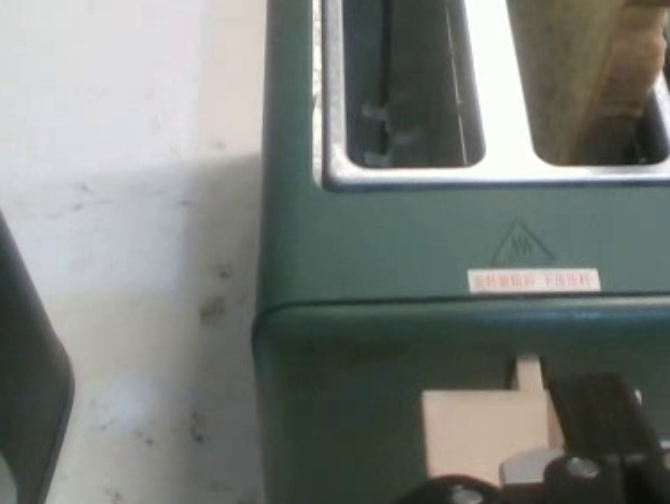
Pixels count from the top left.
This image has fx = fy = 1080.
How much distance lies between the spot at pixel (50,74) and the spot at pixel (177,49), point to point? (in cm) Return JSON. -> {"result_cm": 6.2}
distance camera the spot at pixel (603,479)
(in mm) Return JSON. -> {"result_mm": 133}
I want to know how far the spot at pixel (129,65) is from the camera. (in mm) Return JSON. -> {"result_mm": 539}
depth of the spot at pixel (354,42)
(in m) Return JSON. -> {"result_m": 0.402}
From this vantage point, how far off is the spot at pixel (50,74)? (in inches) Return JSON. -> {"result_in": 21.0}
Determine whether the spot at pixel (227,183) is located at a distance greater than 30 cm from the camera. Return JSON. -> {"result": true}
